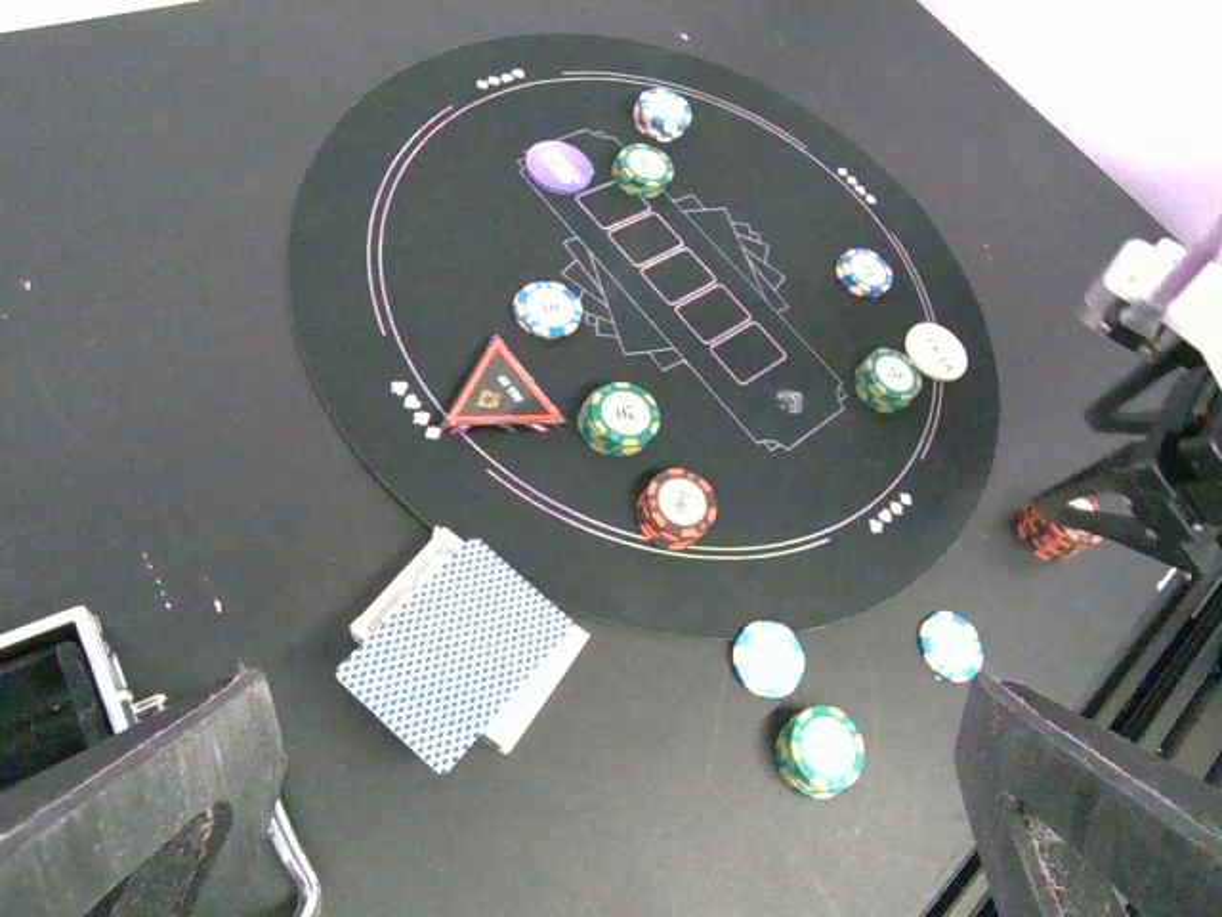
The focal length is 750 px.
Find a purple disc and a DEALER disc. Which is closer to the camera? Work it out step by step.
Purple disc: pixel (562, 170), depth ≈ 51.3 cm
DEALER disc: pixel (770, 660), depth ≈ 39.5 cm
Compare the depths: 39.5 < 51.3
Answer: DEALER disc
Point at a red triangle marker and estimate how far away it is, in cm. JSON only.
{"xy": [503, 396], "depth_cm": 41.4}
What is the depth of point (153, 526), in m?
0.349
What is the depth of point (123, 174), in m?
0.430
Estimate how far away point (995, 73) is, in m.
0.744
